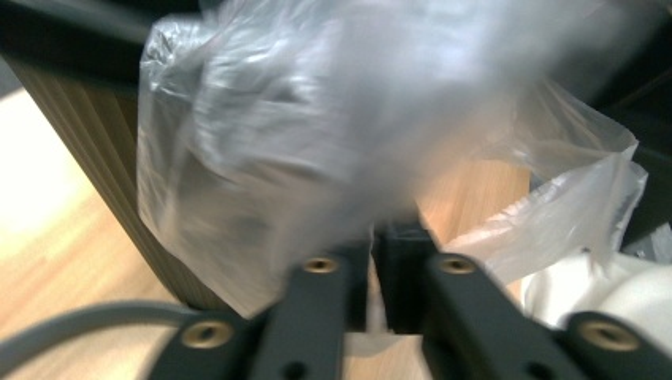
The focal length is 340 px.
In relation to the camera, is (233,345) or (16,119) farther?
(16,119)

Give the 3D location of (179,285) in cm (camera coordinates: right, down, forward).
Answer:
(-11.8, 7.4, 26.2)

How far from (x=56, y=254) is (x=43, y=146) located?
13.2cm

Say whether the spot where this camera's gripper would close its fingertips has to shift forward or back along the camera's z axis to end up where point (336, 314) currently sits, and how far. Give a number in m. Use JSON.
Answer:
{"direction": "back", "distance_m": 0.054}

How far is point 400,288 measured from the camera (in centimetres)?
7.9

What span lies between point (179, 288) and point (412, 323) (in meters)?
0.24

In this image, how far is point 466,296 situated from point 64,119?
173mm

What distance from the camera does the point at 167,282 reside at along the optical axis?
271 millimetres

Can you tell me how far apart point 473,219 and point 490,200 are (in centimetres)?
4.5

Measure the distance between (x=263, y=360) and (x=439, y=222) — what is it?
37.0 cm

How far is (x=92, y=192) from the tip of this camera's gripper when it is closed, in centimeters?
33.1

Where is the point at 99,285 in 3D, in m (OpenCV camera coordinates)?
(-0.196, 0.081, 0.284)

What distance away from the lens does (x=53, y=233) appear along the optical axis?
302mm

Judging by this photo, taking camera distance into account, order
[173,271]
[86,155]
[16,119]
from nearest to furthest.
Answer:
[86,155] → [173,271] → [16,119]

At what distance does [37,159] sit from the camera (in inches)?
13.45

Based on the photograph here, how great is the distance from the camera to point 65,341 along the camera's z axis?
25.6 centimetres

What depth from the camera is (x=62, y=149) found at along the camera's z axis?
0.35 m

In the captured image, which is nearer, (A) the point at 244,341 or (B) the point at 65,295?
(A) the point at 244,341

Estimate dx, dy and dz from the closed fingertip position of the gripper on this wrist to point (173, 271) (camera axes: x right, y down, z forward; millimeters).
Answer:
(-126, 53, 133)

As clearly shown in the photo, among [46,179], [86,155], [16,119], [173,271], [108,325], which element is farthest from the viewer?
[16,119]

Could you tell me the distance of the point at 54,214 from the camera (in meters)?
0.31

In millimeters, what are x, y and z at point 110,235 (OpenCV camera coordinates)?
(-205, 42, 311)

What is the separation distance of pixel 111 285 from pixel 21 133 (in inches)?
8.26

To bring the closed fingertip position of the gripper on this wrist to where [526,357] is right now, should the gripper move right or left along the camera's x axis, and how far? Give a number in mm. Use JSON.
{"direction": "right", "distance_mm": 17}

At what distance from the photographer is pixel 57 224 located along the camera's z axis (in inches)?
12.10

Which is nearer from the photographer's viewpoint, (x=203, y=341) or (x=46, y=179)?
(x=203, y=341)

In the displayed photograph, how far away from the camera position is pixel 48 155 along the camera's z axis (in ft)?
1.14
